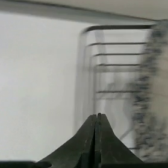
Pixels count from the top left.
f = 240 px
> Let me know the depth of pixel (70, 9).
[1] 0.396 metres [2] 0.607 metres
2
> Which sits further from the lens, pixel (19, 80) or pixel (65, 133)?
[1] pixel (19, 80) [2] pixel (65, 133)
1
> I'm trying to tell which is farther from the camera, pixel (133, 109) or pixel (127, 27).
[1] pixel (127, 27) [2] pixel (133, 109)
1
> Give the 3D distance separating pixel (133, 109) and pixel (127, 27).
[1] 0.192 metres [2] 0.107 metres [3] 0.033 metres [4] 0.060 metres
1
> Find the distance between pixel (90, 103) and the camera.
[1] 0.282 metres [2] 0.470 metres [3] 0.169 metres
2
